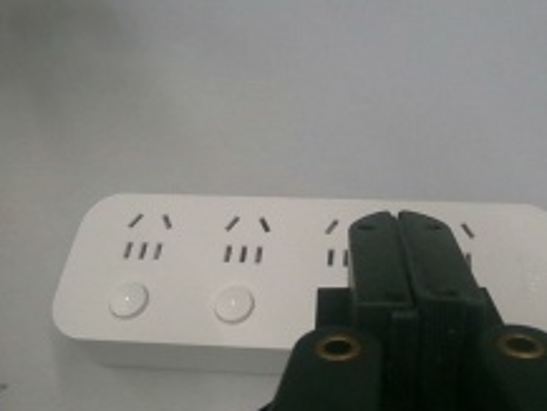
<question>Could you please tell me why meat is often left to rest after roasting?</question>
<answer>Resting lets the juices settle, so the meat stays moist when it is carved.</answer>
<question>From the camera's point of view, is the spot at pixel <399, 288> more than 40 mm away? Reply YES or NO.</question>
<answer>YES</answer>
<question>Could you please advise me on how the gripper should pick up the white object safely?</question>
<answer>Grip it by the sides of its casing, keeping clear of the slots and buttons.</answer>
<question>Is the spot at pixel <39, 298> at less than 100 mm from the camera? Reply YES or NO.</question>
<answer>NO</answer>
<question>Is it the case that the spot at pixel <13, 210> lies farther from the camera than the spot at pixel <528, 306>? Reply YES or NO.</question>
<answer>YES</answer>
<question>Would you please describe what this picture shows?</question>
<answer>A dark robot gripper is held over a white power strip with several outlets and round buttons, lying on a plain pale surface.</answer>
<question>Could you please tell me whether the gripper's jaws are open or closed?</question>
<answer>Closed, or nearly so</answer>
